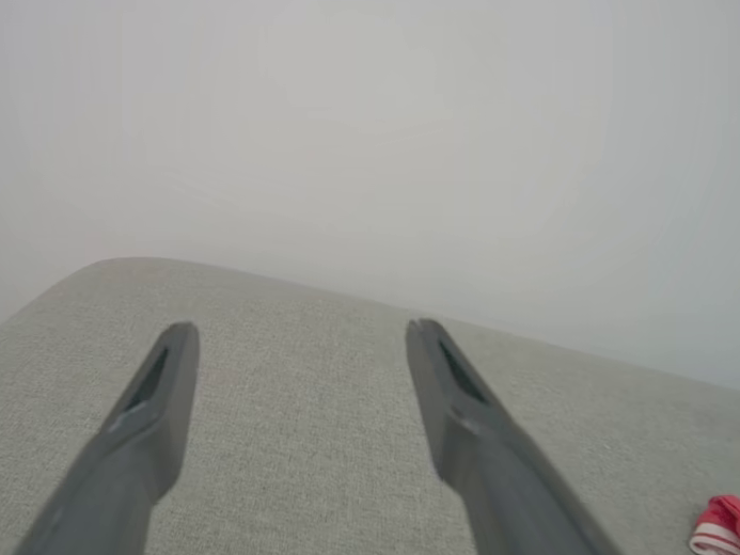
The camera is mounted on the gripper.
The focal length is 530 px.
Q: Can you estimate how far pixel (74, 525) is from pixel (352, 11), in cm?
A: About 55.3 cm.
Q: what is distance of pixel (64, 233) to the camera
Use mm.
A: About 637 mm.
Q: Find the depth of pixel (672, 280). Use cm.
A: About 65.3 cm.
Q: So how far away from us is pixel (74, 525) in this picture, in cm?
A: About 5.8 cm.
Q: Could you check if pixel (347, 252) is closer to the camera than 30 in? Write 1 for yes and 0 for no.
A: 1
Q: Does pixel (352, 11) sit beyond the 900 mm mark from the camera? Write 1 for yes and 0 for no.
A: 0
